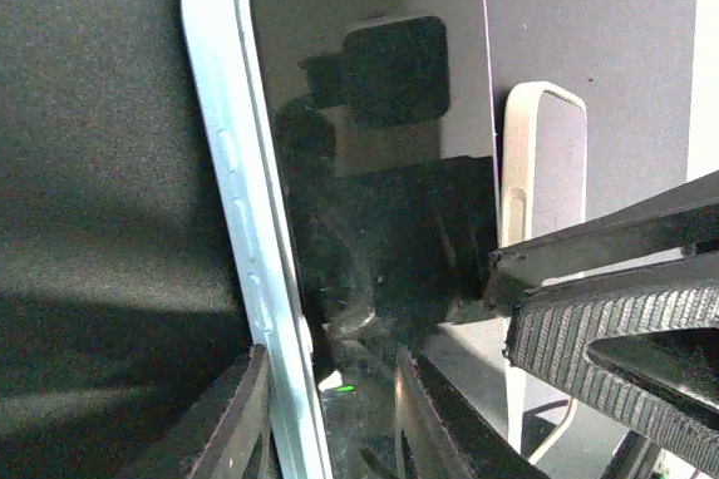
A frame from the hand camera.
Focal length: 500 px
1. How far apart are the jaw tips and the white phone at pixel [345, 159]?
Around 0.044 m to the white phone at pixel [345, 159].
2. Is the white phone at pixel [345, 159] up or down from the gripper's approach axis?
To aim directly at the white phone at pixel [345, 159], the end effector must shift, in its own frame, up.
